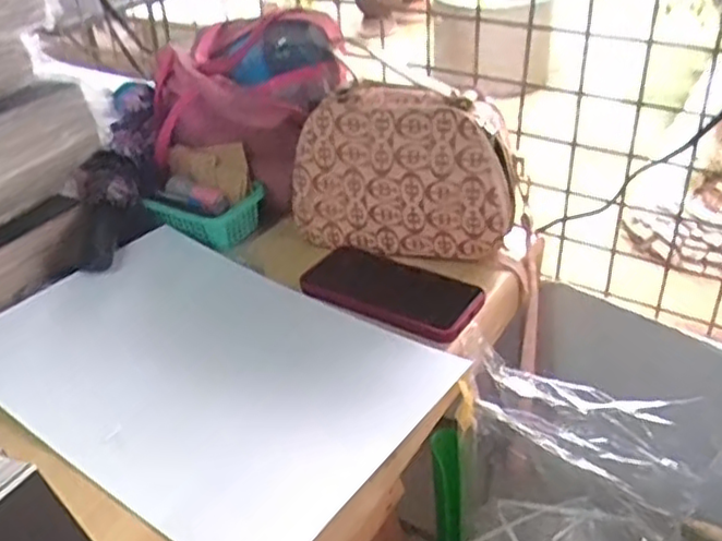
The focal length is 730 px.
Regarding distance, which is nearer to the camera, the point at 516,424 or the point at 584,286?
the point at 516,424

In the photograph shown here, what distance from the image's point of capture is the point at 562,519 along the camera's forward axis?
847 mm

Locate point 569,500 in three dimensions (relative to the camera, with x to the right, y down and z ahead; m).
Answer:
(0.234, 0.257, 0.822)

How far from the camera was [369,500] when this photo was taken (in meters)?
0.563

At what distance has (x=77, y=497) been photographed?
1.690ft

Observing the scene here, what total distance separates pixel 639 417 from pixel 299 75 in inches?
19.36

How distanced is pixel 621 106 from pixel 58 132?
21.06 inches

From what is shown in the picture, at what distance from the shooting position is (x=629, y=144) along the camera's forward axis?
0.732 metres

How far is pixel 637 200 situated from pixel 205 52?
1.680 ft

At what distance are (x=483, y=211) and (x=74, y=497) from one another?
0.425 metres

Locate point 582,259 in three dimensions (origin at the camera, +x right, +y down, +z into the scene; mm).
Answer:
(251, -13, 833)

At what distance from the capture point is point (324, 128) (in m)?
0.718

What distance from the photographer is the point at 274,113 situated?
28.83 inches

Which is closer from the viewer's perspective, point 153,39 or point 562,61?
point 562,61

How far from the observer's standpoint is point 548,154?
785 mm

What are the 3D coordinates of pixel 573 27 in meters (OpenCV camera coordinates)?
(0.203, -0.233, 0.705)

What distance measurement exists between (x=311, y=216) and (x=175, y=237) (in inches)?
5.75

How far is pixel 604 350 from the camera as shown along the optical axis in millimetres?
820

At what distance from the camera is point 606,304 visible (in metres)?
0.826

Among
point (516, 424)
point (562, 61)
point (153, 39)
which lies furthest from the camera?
point (153, 39)

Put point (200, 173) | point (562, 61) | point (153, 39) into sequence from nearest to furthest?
point (562, 61)
point (200, 173)
point (153, 39)

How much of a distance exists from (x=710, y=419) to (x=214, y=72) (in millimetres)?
615

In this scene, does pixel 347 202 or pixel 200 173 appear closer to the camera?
pixel 347 202
